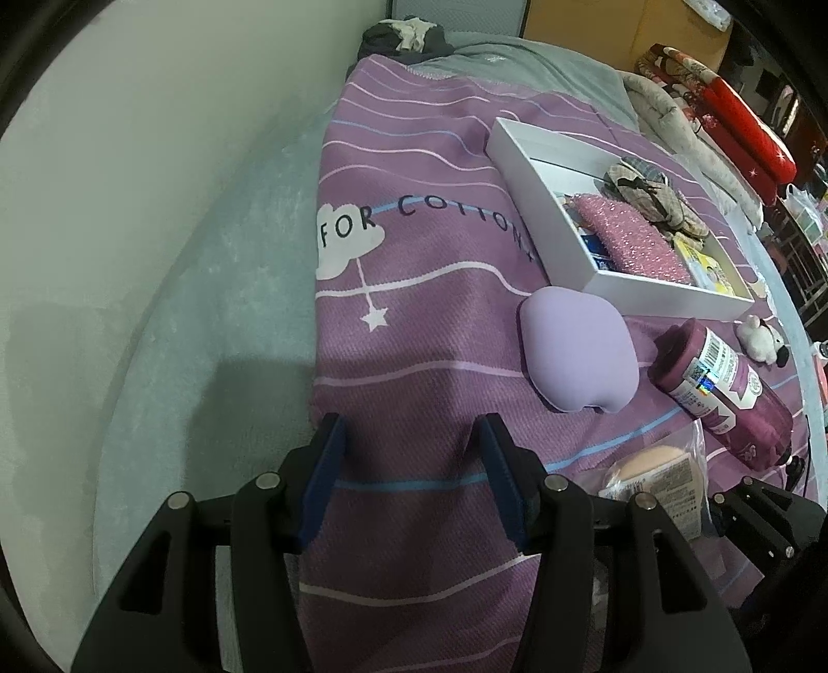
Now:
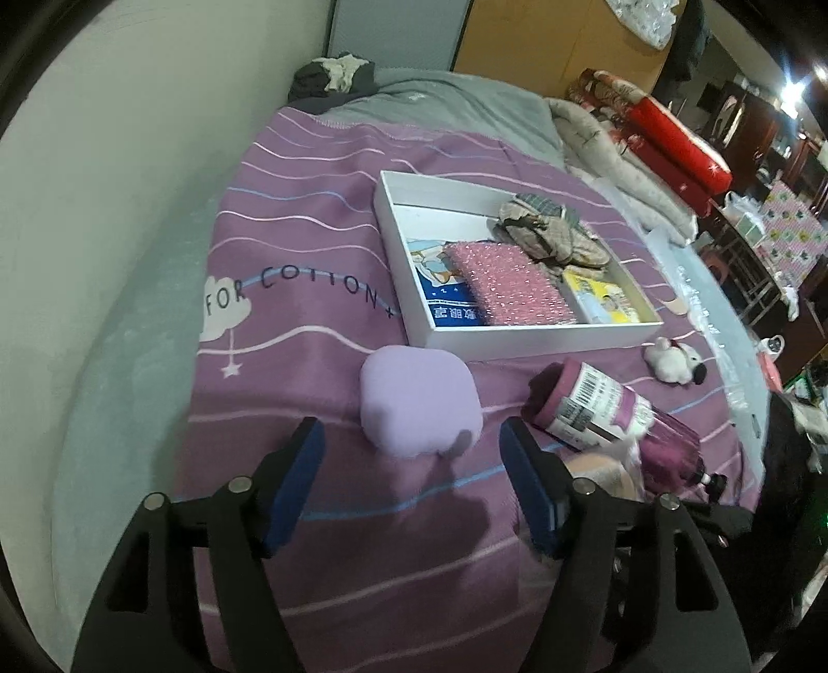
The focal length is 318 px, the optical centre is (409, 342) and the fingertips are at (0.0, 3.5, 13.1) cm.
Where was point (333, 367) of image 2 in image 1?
[495, 309]
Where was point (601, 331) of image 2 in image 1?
[715, 299]
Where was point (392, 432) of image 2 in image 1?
[564, 380]
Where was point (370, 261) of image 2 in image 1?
[507, 202]
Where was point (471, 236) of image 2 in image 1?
[585, 193]
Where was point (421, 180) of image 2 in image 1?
[535, 131]
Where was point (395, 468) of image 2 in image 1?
[563, 421]
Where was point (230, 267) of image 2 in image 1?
[349, 196]
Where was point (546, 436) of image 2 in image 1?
[670, 399]
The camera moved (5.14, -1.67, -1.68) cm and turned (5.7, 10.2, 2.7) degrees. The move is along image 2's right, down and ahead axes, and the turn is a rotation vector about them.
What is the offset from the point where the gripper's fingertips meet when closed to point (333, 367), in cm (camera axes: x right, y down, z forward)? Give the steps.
In image 1: (495, 309)
Lens distortion: small
Corrected for the turn = (495, 309) rotated by (-5.7, -10.2, -2.7) degrees = (435, 339)
Shift in x = 435 − 333 = 102 px
Pixels from centre = 435 − 409 = 26 px
Depth = (focal length × move right − pixels from centre × move ahead) ÷ shift = (318 × 5.14 − 26 × (-1.68)) ÷ 102 = (1634.52 − (-43.68)) ÷ 102 = 1678.2 ÷ 102 = 16.5 cm
Right of the camera = (x − centre x) × depth ÷ focal length = (333 − 409) × 16.5 ÷ 318 = -3.9 cm
Down from the camera = (y − centre y) × depth ÷ focal length = (367 − 342) × 16.5 ÷ 318 = 1.3 cm
From the fingertips = (right, down, depth) − fingertips = (-3.9, 1.3, 16.5) − (0.0, 3.5, 13.1) = (-3.9, -2.2, 3.4) cm
Between the fingers? no
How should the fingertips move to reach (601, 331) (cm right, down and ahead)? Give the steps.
In image 1: (715, 299)
Lens distortion: too large to triangulate
Depth ≈ 21.8 cm
Right of the camera ≈ 15.1 cm
Down from the camera ≈ -0.8 cm
From the fingertips = (right, down, depth) − fingertips = (15.1, -0.8, 21.8) − (0.0, 3.5, 13.1) = (15.1, -4.3, 8.7) cm
Between the fingers? no
